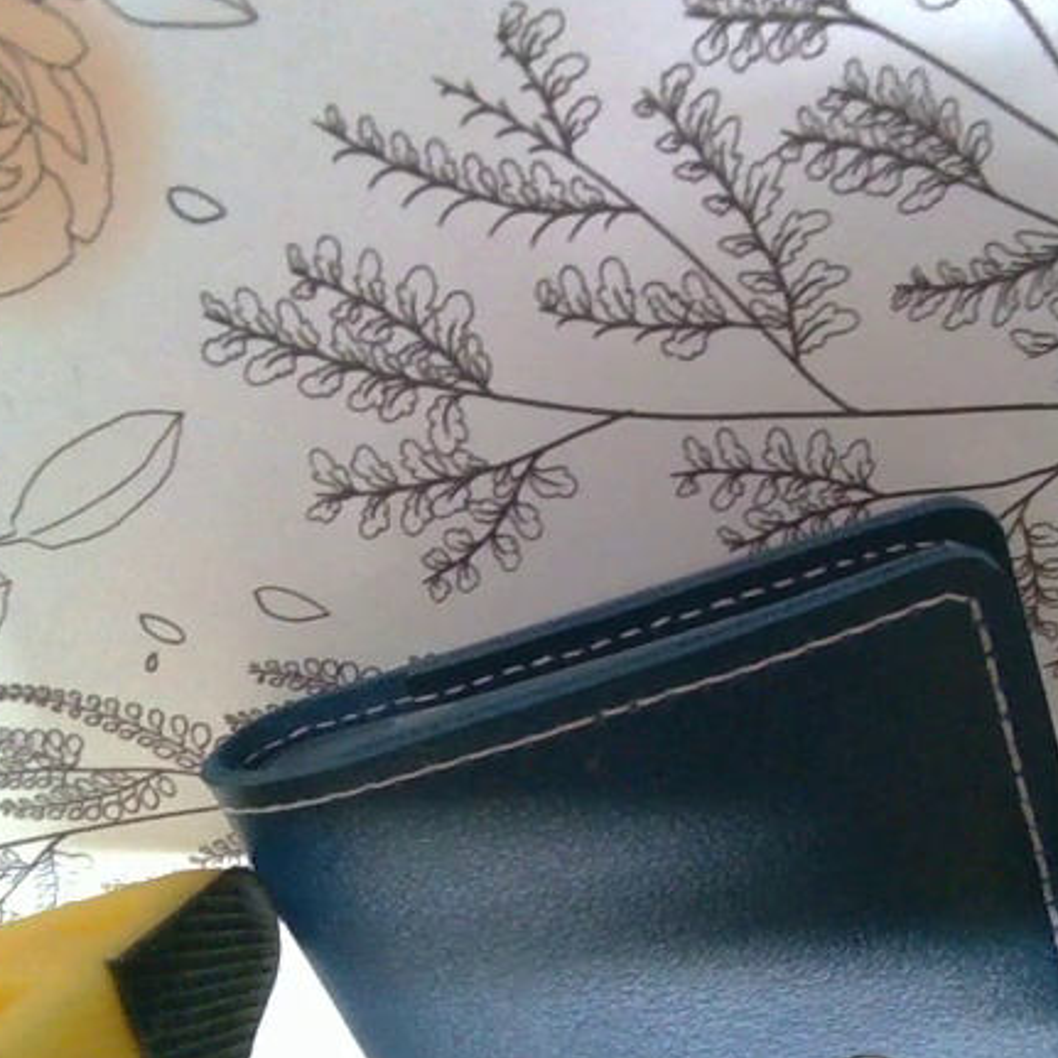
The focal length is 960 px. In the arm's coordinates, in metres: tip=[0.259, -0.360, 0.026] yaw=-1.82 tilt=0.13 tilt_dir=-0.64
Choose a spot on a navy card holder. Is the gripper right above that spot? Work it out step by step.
Navy card holder: at (676, 803)
Where the gripper would land: (677, 908)
Offset right in the picture ≈ 0.000 m
Offset up in the picture ≈ 0.016 m
Picture right, in the arm's axes = (cos(yaw), sin(yaw)) = (cos(-1.82), sin(-1.82)) = (-0.247, -0.969)
Picture up, in the arm's axes = (-sin(yaw), cos(yaw)) = (0.969, -0.247)
Move = offset right × picture right + offset up × picture up = 0.000 × (-0.247, -0.969) + 0.016 × (0.969, -0.247) = (0.016, -0.004) m
Goal = tip + move = (0.259, -0.360) + (0.016, -0.004) = (0.275, -0.364) m
Length of the move = √(0.016² + (-0.004)²) = 0.016 m
Lined up (within 0.02 m)? 0.016 < 0.02, so yes
